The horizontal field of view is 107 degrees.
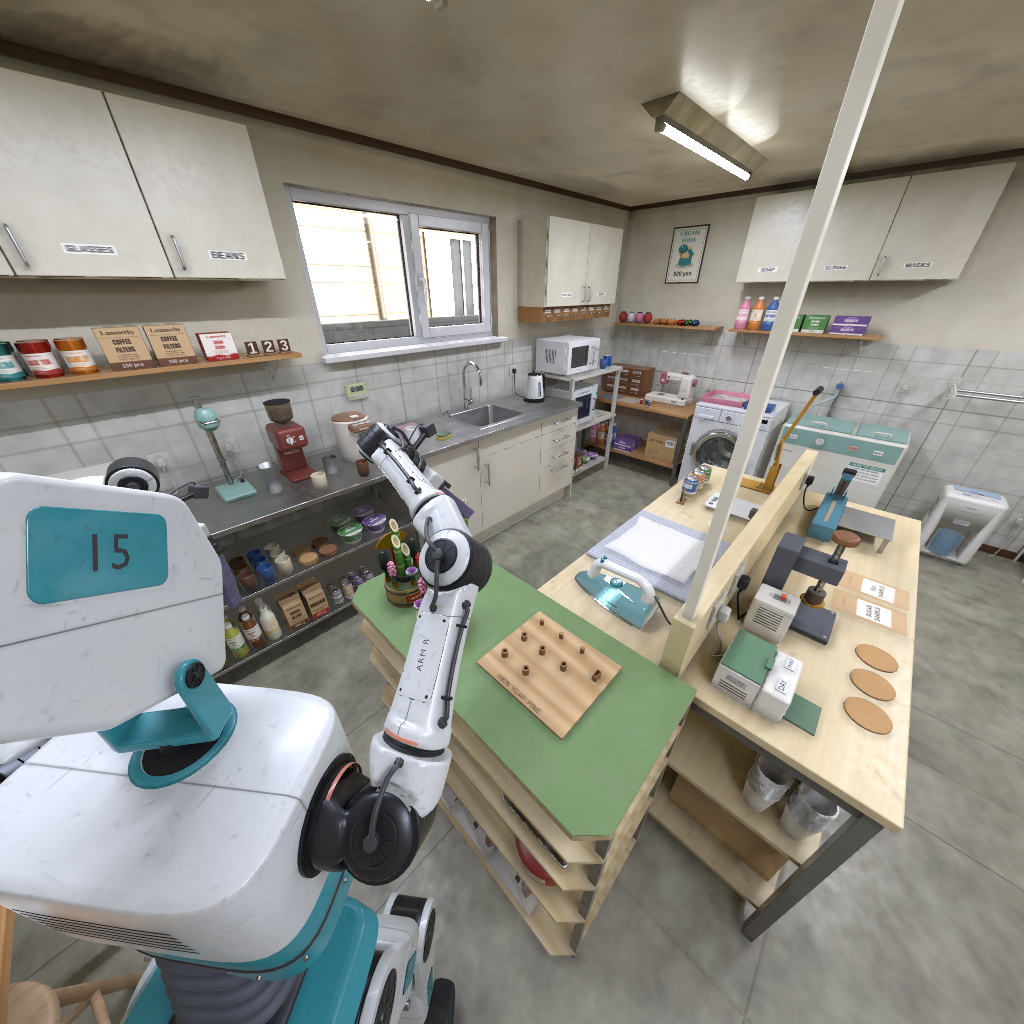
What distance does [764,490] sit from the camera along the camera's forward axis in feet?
6.094

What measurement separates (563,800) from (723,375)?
155.21 inches

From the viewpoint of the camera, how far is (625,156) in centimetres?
224.8

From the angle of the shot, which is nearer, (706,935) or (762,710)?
(762,710)

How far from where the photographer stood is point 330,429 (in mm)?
2339

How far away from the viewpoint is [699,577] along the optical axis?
81.8 cm

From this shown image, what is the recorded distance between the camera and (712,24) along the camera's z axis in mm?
1128

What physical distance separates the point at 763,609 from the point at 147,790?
4.175ft

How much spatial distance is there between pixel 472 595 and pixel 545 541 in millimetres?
2487

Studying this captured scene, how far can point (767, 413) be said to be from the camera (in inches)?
119.23

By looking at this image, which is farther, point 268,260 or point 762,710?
point 268,260

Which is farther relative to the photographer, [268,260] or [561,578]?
[268,260]

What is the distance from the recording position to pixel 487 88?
1.481 metres

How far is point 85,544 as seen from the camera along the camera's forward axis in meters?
0.305

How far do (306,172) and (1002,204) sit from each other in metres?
3.973

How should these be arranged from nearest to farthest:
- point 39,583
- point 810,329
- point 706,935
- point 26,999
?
point 39,583, point 26,999, point 706,935, point 810,329

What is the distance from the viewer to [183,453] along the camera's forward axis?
6.126ft

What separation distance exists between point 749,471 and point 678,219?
7.758 feet

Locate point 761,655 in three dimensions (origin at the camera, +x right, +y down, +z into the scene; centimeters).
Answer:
(61.3, 35.3, 92.4)

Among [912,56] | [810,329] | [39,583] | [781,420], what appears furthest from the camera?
[781,420]

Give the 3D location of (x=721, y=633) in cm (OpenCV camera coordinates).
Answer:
(61.2, 35.5, 109.8)

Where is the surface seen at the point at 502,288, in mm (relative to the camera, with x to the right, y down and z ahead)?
(-73, -1724, 2898)

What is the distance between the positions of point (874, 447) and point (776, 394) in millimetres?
957
